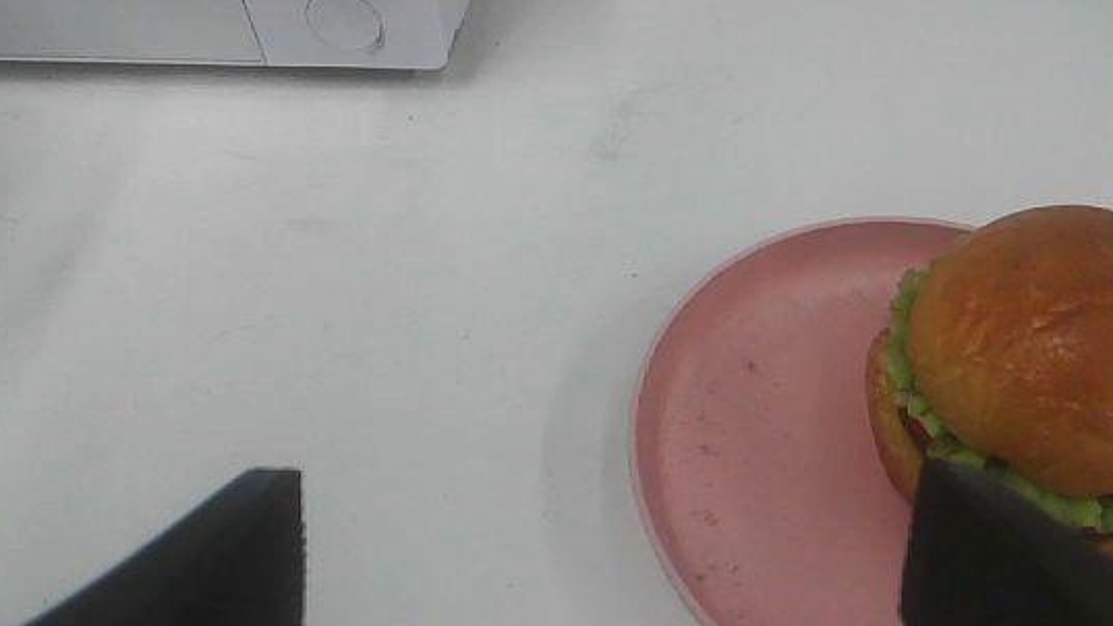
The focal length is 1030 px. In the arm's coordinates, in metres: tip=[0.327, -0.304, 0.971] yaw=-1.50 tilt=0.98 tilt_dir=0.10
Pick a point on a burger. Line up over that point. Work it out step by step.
Burger: pixel (1076, 363)
Going straight down, the gripper lands: below the image
Error right in the image ≈ 0.132 m
Error up in the image ≈ 0.103 m
Image right, in the arm's axes = (cos(yaw), sin(yaw)) = (cos(-1.50), sin(-1.50)) = (0.071, -0.997)
Image up, in the arm's axes = (-sin(yaw), cos(yaw)) = (0.997, 0.071)
Move = error right × image right + error up × image up = 0.132 × (0.071, -0.997) + 0.103 × (0.997, 0.071) = (0.112, -0.124) m
New position = tip + move = (0.327, -0.304) + (0.112, -0.124) = (0.439, -0.428) m
Length of the move = √(0.112² + (-0.124)²) = 0.167 m
Already lined up (within 0.02 m)? 0.167 ≥ 0.02, so no
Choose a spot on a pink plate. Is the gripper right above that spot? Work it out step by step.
Pink plate: pixel (772, 477)
Going straight down, the gripper lands: below the image
Error right in the image ≈ 0.058 m
Error up in the image ≈ 0.114 m
Image right, in the arm's axes = (cos(yaw), sin(yaw)) = (cos(-1.50), sin(-1.50)) = (0.071, -0.997)
Image up, in the arm's axes = (-sin(yaw), cos(yaw)) = (0.997, 0.071)
Move = error right × image right + error up × image up = 0.058 × (0.071, -0.997) + 0.114 × (0.997, 0.071) = (0.118, -0.050) m
New position = tip + move = (0.327, -0.304) + (0.118, -0.050) = (0.445, -0.354) m
Length of the move = √(0.118² + (-0.050)²) = 0.128 m
Lined up (within 0.02 m)? 0.128 ≥ 0.02, so no
